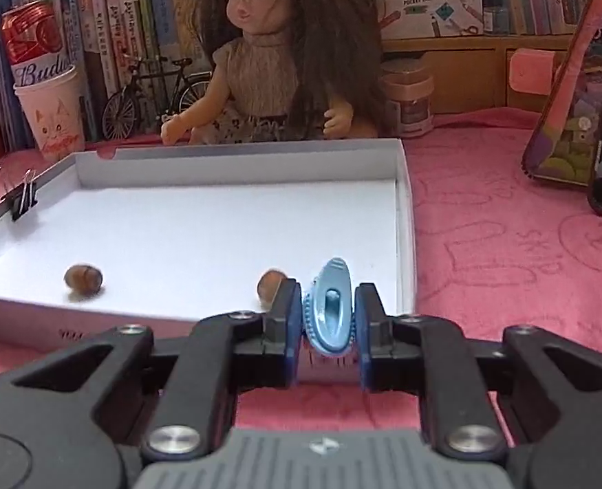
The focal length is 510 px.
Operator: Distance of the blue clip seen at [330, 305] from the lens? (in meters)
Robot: 0.132
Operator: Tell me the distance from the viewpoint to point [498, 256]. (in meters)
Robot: 0.299
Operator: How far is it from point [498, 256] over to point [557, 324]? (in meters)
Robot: 0.071
